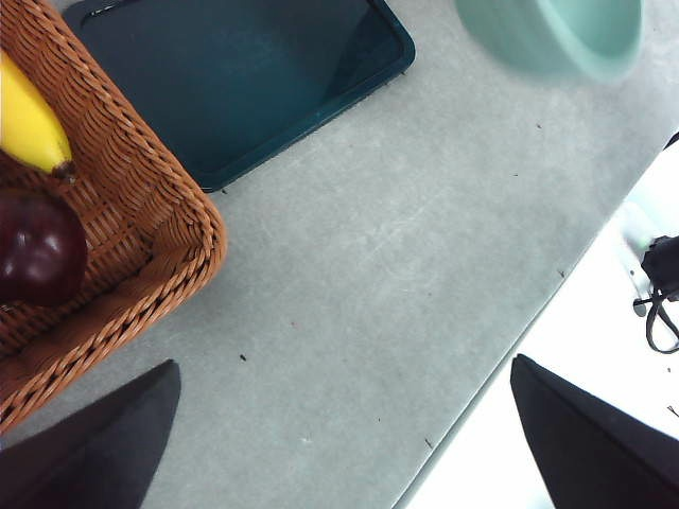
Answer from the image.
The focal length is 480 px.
Prompt: Suppose the maroon ball at pixel [37, 249] gets nudged to the left in the picture; would it end up more centred?
Response: no

Prompt: After turning this image 90 degrees to the left, is the banana at pixel [27, 121] in the top or bottom half?
Response: bottom

